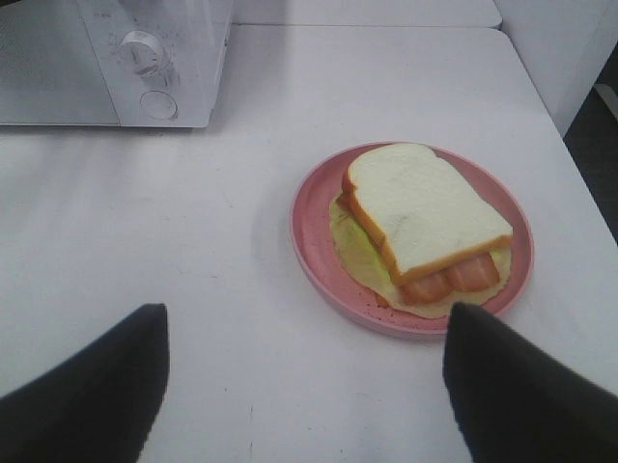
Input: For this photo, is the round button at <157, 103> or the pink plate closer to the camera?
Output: The pink plate, by the look of it.
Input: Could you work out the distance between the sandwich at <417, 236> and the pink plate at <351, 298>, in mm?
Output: ~74 mm
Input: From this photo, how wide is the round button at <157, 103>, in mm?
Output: About 35 mm.
